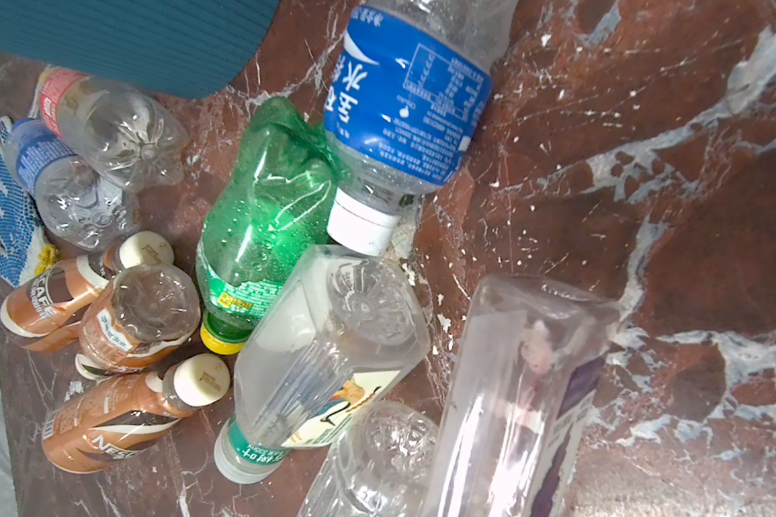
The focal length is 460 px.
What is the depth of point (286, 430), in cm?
21.7
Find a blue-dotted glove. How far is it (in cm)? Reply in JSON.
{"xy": [26, 254], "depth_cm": 49.6}
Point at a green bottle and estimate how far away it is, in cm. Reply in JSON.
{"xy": [268, 218], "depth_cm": 21.7}
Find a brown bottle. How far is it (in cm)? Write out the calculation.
Location: (111, 422)
Endpoints: (119, 376), (153, 444)
Span in pixels = √((153 − 119)² + (444 − 376)²) = 76 px
True span ≈ 5.2 cm
Depth = focal length × true span ÷ span in pixels = 460 × 5.2 ÷ 76 = 31.5 cm
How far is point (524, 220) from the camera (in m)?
0.211
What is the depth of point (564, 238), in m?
0.202
